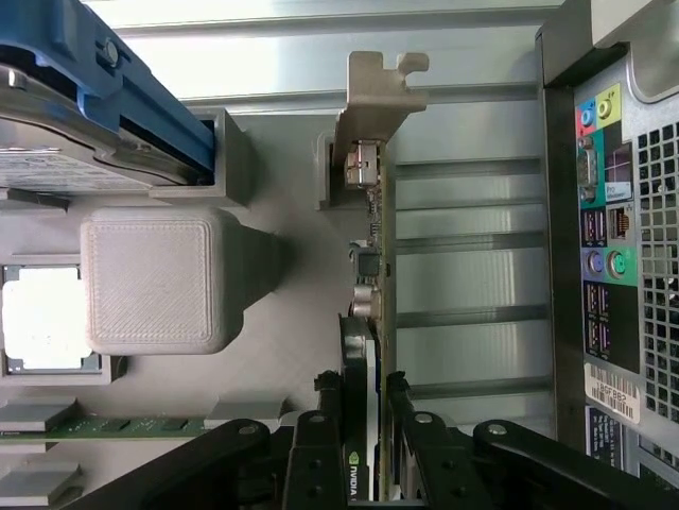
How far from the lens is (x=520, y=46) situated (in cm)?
21.9

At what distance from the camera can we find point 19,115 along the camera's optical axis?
0.285 feet

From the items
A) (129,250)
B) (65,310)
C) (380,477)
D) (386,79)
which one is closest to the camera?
(129,250)

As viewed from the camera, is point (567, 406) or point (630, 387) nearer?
point (630, 387)

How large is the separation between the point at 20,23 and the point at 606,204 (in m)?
0.209

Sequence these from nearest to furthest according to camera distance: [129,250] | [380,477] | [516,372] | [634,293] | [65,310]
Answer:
[129,250]
[380,477]
[634,293]
[65,310]
[516,372]

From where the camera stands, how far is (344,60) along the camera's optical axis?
0.220 metres

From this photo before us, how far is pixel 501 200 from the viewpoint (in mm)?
222

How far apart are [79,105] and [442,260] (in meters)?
0.179

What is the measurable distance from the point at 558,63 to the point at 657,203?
80mm

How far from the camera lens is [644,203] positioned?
0.538 ft

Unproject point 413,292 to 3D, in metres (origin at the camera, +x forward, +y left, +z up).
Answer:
(0.225, -0.040, -0.017)

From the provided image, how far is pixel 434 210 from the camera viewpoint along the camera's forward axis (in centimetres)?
22.3

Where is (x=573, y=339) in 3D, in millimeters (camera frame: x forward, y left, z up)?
(208, -118, -40)

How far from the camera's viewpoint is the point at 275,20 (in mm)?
219

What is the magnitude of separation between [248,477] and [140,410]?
0.153m

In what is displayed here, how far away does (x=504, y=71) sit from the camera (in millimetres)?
219

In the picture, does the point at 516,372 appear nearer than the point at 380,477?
No

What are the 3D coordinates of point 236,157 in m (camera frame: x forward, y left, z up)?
(0.192, 0.047, 0.047)

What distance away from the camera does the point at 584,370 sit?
0.209m

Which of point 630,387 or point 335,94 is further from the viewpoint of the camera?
point 335,94

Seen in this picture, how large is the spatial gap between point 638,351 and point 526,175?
0.326 ft

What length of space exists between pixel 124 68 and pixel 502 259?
0.192m
